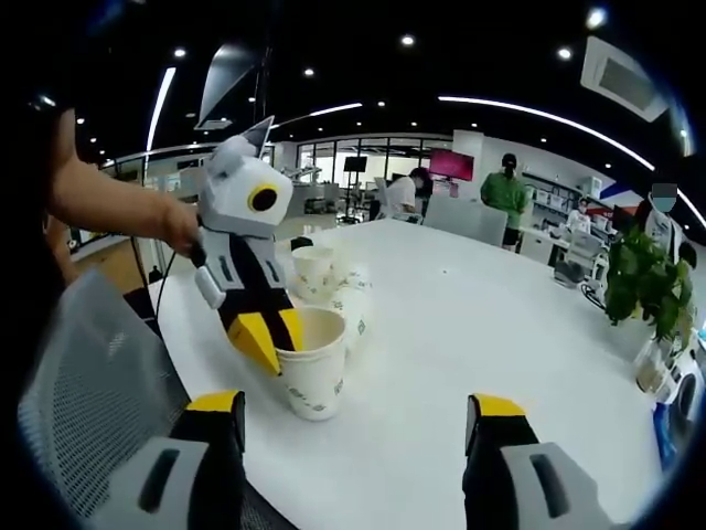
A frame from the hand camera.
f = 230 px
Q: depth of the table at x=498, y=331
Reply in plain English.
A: The photo places the table at x=498, y=331 at a depth of 35.2 cm.
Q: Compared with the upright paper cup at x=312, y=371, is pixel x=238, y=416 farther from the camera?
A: no
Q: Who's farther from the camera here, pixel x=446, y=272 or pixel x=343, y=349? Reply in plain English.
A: Of pixel x=446, y=272 and pixel x=343, y=349, the camera is farther from pixel x=446, y=272.
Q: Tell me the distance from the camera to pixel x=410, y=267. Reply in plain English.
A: The camera's distance to pixel x=410, y=267 comes out to 60.4 cm.
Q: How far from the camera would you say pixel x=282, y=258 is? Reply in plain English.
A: Relative to the camera, pixel x=282, y=258 sits at a depth of 59.3 cm.
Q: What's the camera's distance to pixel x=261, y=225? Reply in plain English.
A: The camera sees pixel x=261, y=225 at a depth of 20.1 cm.
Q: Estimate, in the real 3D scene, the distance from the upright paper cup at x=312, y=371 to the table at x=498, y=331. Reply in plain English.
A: Measured in 3D, the distance from the upright paper cup at x=312, y=371 to the table at x=498, y=331 is 34.5 cm.
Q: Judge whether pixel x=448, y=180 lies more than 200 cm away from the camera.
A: yes
